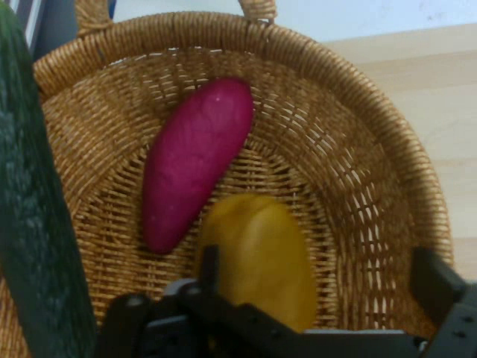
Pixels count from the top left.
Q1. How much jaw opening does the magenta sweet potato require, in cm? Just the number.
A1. 4.4

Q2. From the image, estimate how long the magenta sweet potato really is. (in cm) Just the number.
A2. 10.4

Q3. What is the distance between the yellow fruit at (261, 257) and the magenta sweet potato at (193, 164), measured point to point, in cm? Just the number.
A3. 6.6

